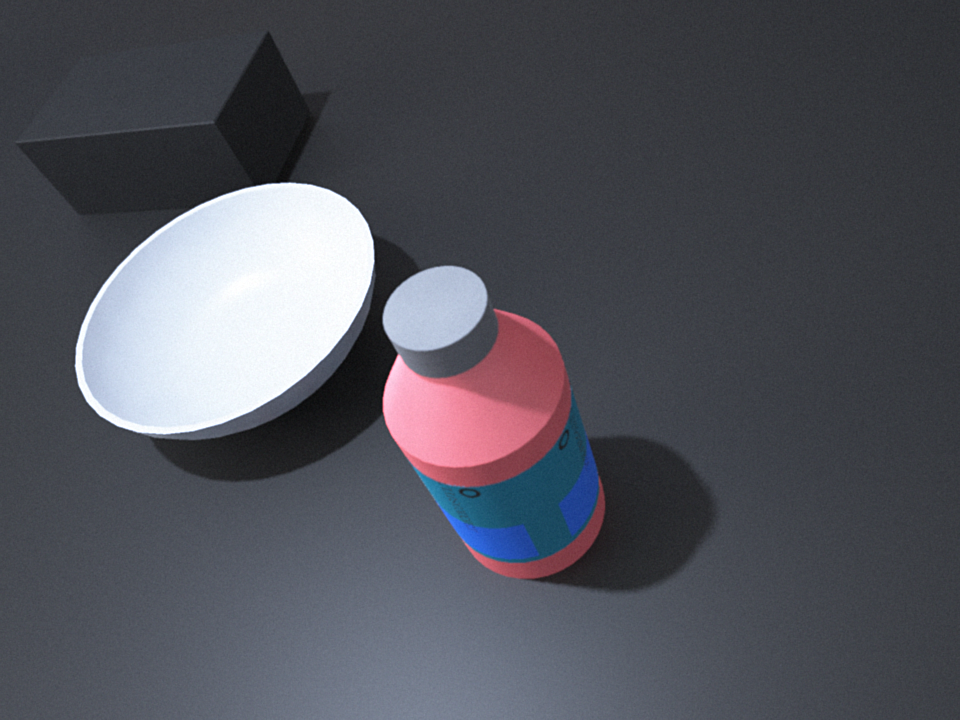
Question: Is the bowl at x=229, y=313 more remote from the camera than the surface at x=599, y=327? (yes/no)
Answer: yes

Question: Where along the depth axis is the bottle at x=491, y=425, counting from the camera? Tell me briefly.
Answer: Depth: 22.9cm.

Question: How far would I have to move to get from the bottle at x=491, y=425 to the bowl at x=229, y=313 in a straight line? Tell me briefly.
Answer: Close to 24.3cm.

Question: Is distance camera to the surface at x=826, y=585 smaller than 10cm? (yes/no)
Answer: no

